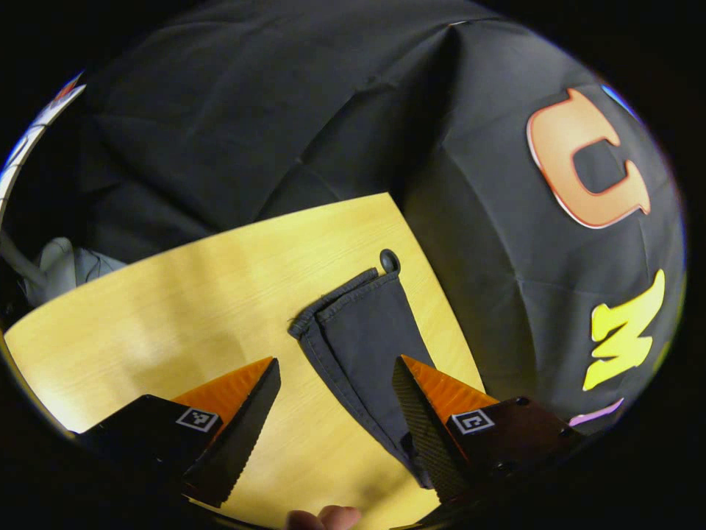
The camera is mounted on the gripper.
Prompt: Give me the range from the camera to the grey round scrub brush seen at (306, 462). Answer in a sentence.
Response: This image doesn't seem to have a grey round scrub brush in it.

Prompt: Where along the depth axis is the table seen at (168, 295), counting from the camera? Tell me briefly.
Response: Approximately 17.3 centimetres.

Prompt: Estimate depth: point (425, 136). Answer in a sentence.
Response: Its depth is about 40.4 centimetres.

